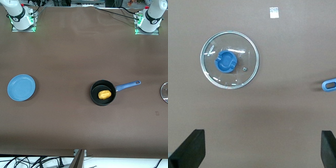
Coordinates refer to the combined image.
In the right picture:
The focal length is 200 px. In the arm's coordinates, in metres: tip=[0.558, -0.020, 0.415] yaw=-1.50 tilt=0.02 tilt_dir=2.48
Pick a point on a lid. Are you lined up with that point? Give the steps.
Lid: pixel (229, 66)
Spot straight below the gripper: (275, 65)
Offset right in the picture: about -0.125 m
Offset up in the picture: about 0.008 m
Picture right, in the arm's axes = (cos(yaw), sin(yaw)) = (cos(-1.50), sin(-1.50)) = (0.071, -0.997)
Picture up, in the arm's axes = (-sin(yaw), cos(yaw)) = (0.997, 0.071)
Move = offset right * picture right + offset up * picture up = -0.125 * (0.071, -0.997) + 0.008 * (0.997, 0.071) = (-0.001, 0.125) m
New position = tip + move = (0.558, -0.020) + (-0.001, 0.125) = (0.557, 0.105) m
Distance to move = sqrt((-0.001)^2 + 0.125^2) = 0.125 m
Lined up (within 0.02 m)? 0.125 >= 0.02, so no
